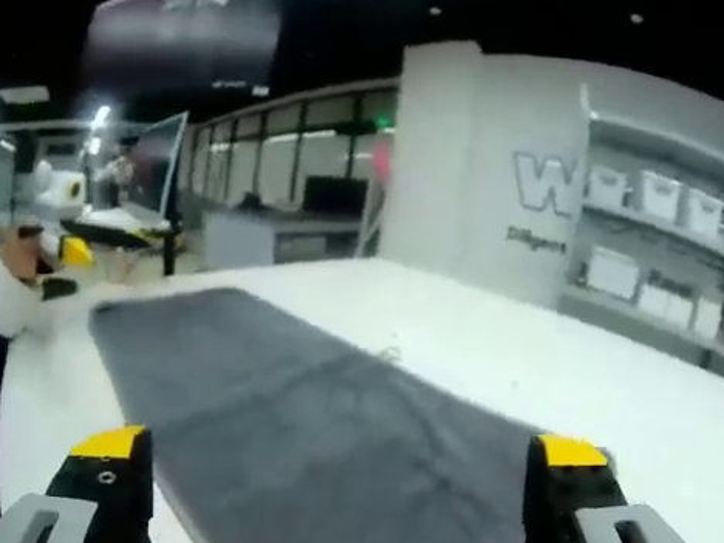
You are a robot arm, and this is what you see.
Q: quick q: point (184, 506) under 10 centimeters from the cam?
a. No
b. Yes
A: a. No
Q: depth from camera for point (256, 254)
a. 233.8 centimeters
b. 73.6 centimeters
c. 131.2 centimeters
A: a. 233.8 centimeters
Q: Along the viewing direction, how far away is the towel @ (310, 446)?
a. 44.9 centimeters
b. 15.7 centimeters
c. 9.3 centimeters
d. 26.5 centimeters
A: d. 26.5 centimeters
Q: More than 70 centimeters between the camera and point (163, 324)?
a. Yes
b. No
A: b. No
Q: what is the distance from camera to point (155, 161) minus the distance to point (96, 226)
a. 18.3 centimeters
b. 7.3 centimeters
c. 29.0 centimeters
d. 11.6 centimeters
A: c. 29.0 centimeters
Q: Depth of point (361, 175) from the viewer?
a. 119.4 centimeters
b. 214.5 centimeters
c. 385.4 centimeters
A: c. 385.4 centimeters
